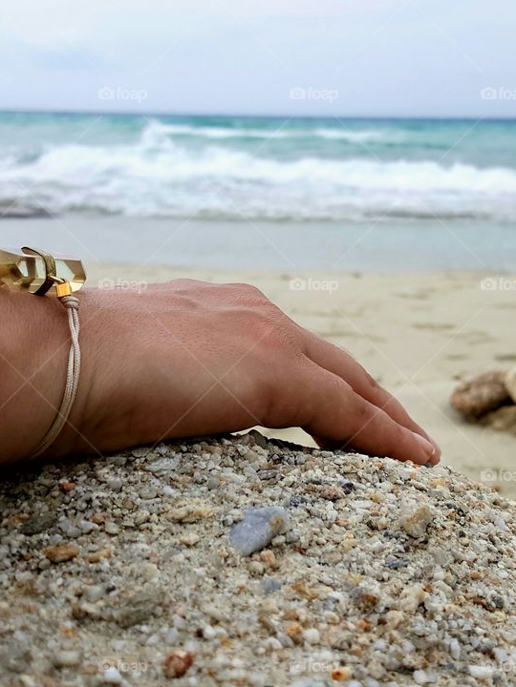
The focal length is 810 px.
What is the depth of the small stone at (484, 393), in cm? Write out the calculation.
Edges: (450, 406), (505, 378)
True span ≈ 4.9 cm
Span in pixels = √((505 − 450)² + (406 − 378)²) = 62 px
Distance from the camera = focal length × true span / span in pixels = 810 × 4.9 / 62 = 64.0 cm
